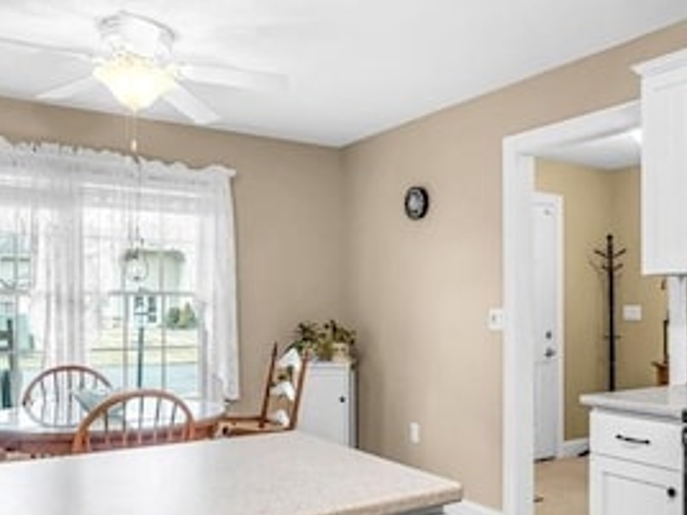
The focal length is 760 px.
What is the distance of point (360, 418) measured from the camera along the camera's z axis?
5351 millimetres

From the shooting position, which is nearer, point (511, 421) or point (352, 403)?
point (511, 421)

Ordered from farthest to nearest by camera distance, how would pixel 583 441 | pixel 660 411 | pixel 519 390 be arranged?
pixel 583 441 → pixel 519 390 → pixel 660 411

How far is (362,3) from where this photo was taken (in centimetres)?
314

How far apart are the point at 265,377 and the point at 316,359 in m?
0.42

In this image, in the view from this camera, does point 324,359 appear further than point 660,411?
Yes

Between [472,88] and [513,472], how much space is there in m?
2.12

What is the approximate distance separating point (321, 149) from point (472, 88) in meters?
1.69

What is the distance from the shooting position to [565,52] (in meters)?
3.62

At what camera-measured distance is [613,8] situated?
310 centimetres

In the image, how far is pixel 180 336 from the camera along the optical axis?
5.07 metres

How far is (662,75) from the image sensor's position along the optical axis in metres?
2.81

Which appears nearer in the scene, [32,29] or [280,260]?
[32,29]

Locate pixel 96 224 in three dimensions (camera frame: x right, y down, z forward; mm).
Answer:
(-1484, -185, 4753)

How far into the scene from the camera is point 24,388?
14.8 feet

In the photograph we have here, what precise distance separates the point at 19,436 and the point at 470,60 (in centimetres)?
266

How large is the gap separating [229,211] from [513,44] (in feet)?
7.64

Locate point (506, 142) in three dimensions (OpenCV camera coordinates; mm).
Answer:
(896, -617, 4118)

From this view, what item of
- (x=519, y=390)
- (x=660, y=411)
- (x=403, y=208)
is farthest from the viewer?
(x=403, y=208)

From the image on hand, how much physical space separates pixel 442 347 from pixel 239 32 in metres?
2.18

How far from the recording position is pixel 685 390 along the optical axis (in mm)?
2790

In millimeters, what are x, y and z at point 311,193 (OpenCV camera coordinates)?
(-215, -449, 5586)

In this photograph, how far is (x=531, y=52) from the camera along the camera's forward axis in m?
3.63
